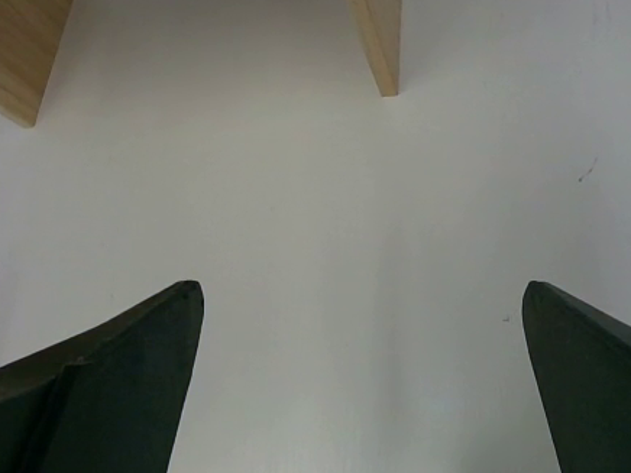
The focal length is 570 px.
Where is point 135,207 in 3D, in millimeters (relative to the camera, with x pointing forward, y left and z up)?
(533, 164, 27)

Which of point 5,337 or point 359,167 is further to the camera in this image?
point 5,337

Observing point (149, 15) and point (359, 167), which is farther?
point (149, 15)

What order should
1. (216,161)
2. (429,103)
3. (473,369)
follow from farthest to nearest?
1. (216,161)
2. (429,103)
3. (473,369)

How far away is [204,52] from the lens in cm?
57.2

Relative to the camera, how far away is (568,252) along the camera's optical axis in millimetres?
399

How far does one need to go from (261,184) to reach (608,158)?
0.284 m

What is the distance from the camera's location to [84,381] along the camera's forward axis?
0.303ft

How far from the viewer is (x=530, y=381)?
1.246 feet

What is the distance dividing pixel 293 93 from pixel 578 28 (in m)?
0.255

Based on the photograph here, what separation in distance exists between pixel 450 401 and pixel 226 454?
17.1 cm

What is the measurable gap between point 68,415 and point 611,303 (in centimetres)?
38.0

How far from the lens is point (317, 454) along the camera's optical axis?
410 mm

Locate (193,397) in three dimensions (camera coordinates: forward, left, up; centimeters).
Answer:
(45.5, 9.4, -12.5)

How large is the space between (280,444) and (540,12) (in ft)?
1.358

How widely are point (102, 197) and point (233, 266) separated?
16.1cm

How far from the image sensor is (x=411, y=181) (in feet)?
1.496

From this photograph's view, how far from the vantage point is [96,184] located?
55.8 cm

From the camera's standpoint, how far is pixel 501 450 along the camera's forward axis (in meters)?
0.372

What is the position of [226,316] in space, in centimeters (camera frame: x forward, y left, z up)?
(46.8, 7.1, -6.4)

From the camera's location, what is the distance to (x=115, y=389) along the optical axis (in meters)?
0.103

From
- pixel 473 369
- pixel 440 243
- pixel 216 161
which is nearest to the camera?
pixel 473 369

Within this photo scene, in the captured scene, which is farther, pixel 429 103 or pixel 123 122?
pixel 123 122
